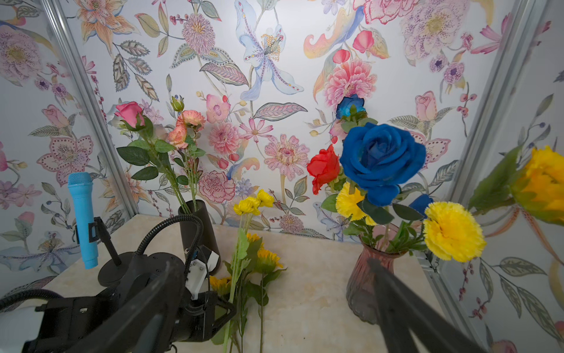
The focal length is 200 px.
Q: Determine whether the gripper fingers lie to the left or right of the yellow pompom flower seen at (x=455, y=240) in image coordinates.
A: left
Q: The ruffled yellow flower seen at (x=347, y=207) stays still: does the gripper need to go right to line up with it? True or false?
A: true
